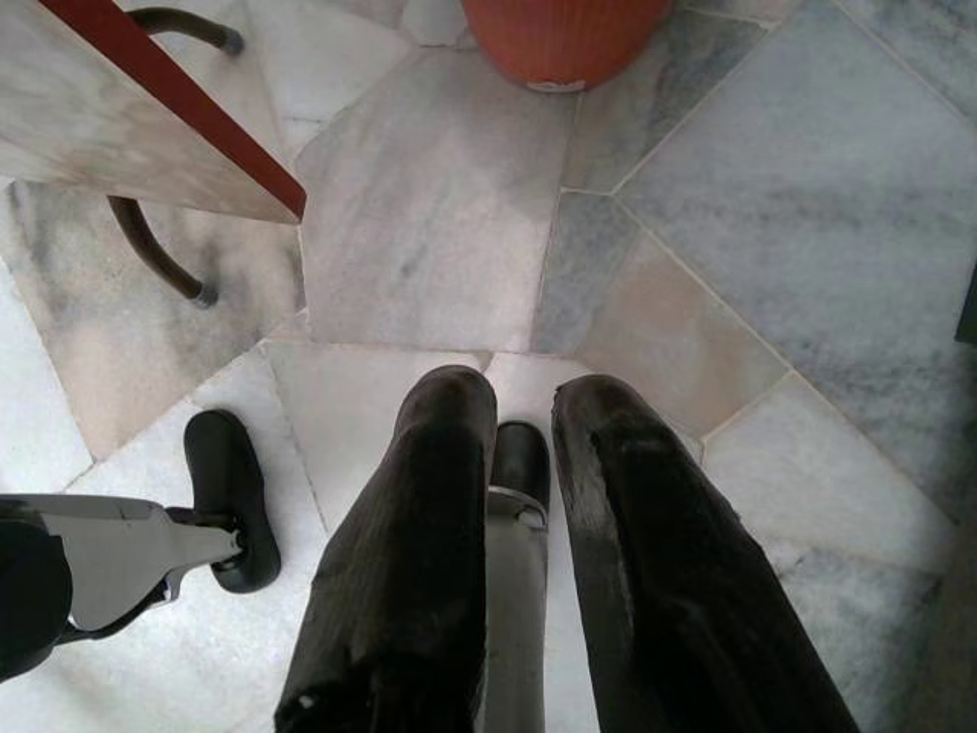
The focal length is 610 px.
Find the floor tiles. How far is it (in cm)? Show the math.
Position in the image: (458, 197)
Edge pixels: (423, 346), (443, 49)
Size in pixels = sqrt((443 - 423)**2 + (346 - 49)**2) = 298 px
Physical size ~ 32.3 cm
Depth = focal length * physical size / size in pixels = 610 * 32.3 / 298 = 66.1 cm
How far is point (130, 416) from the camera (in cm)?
68.7
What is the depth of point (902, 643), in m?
0.625
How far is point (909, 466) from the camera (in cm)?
62.4
